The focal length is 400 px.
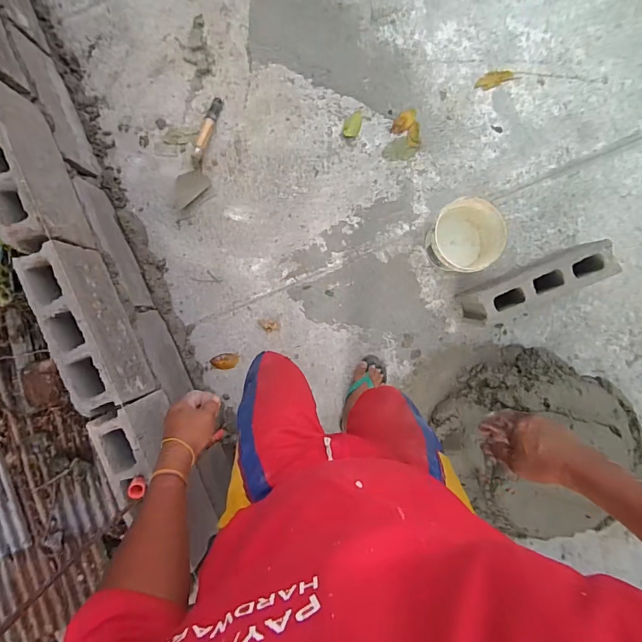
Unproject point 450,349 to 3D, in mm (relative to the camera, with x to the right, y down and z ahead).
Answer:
(429, 93, 1330)

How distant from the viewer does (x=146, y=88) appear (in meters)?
1.331

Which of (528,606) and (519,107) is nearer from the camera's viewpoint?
(528,606)

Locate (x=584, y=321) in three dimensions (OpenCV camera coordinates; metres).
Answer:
(0.869, 0.003, 1.330)

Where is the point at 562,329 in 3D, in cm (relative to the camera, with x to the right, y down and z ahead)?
(79.7, 2.9, 132.9)

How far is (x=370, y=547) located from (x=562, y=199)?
142.7 cm

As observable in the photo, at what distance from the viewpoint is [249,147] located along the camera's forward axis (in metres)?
1.321

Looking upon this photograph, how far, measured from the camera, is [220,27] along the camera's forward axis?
4.350 feet

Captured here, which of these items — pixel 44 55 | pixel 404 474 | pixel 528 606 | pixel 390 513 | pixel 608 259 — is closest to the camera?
pixel 528 606

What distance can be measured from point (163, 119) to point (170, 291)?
0.568 m

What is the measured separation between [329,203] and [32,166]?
800 millimetres

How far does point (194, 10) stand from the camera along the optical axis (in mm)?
1325

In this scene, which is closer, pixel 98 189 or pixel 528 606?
pixel 528 606

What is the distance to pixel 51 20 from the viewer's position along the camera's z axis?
1.324 meters

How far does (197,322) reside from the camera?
4.397 ft

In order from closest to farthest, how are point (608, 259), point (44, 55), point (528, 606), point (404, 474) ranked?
point (528, 606) → point (404, 474) → point (608, 259) → point (44, 55)

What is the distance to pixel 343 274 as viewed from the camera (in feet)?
4.364

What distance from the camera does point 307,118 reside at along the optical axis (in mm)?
1319

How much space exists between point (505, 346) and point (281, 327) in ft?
2.442

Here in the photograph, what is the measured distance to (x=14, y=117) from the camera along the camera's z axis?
3.058 ft

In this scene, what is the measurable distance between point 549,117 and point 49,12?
1.688m

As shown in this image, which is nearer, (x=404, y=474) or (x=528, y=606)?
(x=528, y=606)

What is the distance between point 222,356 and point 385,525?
3.719ft
